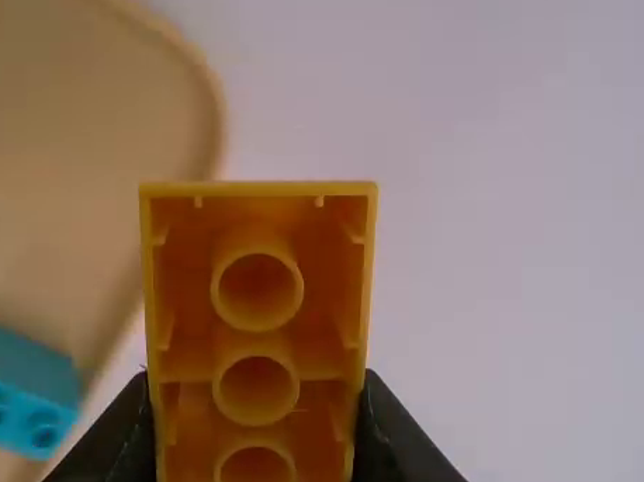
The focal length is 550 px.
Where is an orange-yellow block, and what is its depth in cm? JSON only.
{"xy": [259, 269], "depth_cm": 8.2}
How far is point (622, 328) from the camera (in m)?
0.30
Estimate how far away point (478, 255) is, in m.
0.24
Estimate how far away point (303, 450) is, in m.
0.08
